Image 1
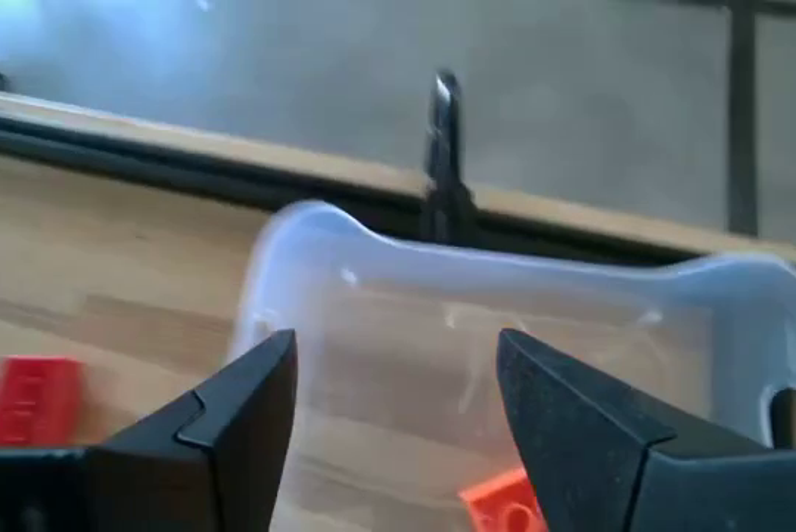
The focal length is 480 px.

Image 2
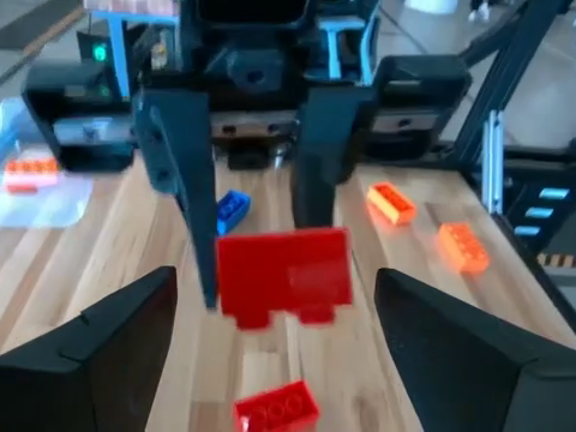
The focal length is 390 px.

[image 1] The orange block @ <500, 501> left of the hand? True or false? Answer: false
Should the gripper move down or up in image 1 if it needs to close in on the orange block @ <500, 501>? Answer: down
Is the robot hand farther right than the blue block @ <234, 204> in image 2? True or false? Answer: true
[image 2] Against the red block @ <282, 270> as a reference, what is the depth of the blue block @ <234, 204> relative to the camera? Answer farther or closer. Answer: farther
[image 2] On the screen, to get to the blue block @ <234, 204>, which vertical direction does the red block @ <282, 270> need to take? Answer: up
